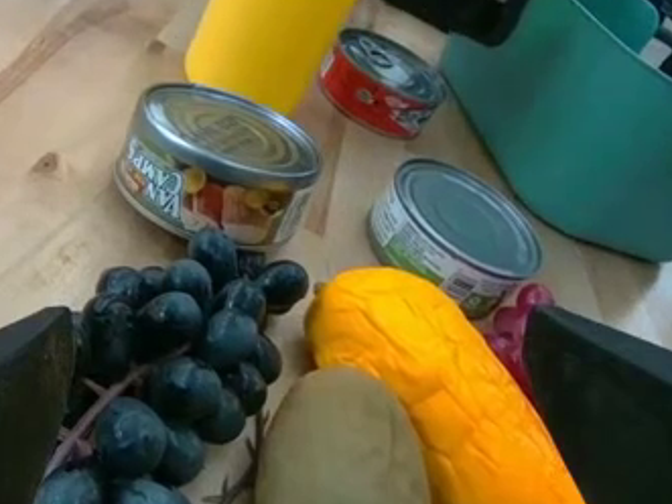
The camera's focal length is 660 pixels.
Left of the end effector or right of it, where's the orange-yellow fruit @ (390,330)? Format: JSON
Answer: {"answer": "right"}
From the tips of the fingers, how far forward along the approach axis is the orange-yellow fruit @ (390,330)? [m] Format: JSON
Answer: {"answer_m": 0.101}
